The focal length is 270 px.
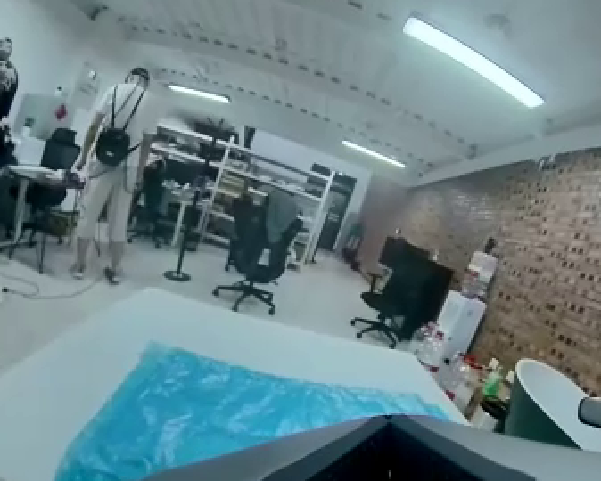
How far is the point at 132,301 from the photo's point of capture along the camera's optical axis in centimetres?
60.6

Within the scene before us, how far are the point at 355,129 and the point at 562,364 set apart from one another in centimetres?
454.4

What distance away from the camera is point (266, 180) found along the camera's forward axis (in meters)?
4.81

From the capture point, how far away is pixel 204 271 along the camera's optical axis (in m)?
3.32

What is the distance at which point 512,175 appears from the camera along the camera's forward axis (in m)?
2.24

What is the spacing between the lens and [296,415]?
0.39 m

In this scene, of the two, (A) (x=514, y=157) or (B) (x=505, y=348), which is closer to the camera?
(B) (x=505, y=348)

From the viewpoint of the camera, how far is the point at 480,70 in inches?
54.93

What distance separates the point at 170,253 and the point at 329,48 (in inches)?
122.44

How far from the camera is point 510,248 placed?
6.507 ft

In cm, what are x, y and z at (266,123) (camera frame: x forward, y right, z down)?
(486.3, -66.5, -210.3)

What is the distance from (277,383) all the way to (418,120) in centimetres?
380.9

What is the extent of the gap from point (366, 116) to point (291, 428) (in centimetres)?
432.1

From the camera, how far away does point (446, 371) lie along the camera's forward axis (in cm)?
166.4

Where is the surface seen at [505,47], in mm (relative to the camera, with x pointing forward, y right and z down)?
(1459, 1436, -1575)

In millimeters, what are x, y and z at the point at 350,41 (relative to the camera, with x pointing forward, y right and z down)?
(2415, 390, -2022)

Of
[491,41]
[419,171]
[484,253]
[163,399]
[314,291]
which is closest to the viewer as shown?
[163,399]

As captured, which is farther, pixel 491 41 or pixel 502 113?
pixel 502 113

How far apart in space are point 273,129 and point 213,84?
138.9 centimetres

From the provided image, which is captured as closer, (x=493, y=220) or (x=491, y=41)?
(x=491, y=41)

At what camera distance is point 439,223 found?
353.6 centimetres

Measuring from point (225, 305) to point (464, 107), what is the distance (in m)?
3.28

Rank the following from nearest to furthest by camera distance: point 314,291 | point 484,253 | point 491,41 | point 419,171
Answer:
1. point 491,41
2. point 484,253
3. point 314,291
4. point 419,171
